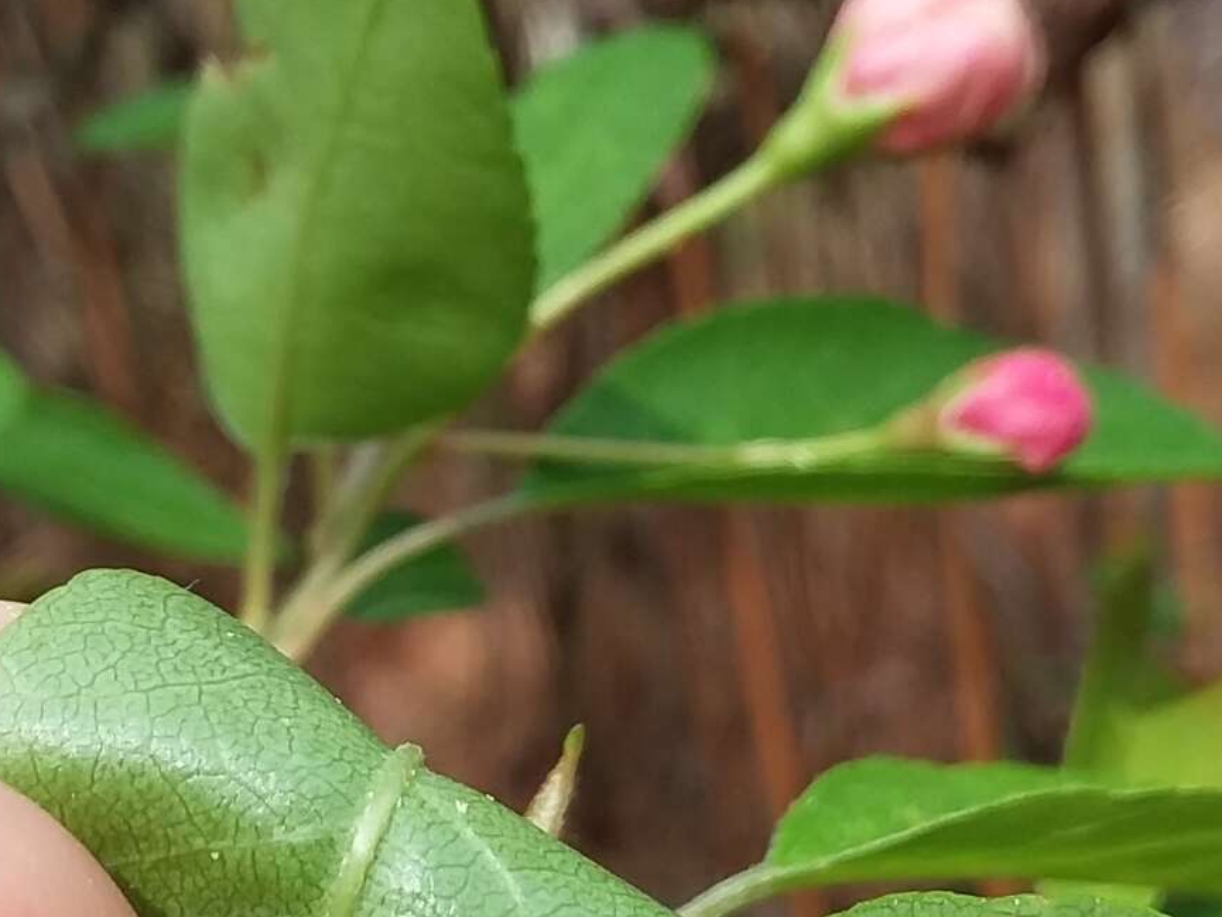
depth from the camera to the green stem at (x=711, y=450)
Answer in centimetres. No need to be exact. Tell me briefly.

11 centimetres or so.

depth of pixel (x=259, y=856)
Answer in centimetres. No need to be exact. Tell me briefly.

7 centimetres or so.

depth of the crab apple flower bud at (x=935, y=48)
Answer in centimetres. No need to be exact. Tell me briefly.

10 centimetres or so.

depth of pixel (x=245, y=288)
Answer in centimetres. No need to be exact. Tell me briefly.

9 centimetres or so.

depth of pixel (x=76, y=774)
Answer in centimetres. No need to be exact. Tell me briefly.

7 centimetres or so.

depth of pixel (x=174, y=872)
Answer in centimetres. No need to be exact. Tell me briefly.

7 centimetres or so.

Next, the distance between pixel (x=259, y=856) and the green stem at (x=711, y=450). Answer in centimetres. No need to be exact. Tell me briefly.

Approximately 4 centimetres.

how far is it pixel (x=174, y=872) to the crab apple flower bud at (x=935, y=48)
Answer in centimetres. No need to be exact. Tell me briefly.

Around 5 centimetres, point to point.

